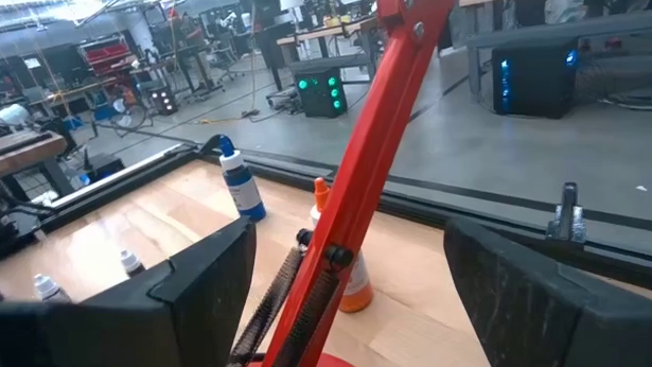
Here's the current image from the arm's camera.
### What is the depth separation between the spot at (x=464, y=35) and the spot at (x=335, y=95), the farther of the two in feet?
2.0

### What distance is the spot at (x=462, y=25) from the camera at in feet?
9.3

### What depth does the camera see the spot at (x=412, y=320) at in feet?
0.9

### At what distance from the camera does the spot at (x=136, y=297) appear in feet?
0.2

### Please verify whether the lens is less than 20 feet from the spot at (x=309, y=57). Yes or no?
yes

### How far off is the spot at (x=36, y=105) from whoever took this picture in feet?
11.3

